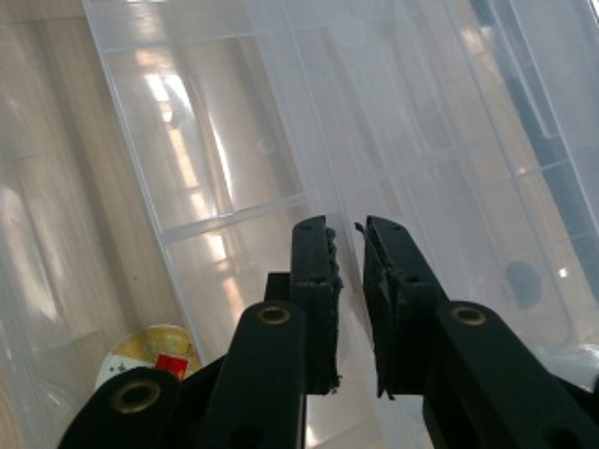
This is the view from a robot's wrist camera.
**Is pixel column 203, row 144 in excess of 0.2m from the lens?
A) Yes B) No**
A

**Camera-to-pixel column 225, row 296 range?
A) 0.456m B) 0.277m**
B

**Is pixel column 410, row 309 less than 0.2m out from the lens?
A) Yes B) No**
A

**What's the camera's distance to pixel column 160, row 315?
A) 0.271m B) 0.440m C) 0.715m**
A

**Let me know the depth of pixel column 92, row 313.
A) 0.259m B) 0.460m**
A

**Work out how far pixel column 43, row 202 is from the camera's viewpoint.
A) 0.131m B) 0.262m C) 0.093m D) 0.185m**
B

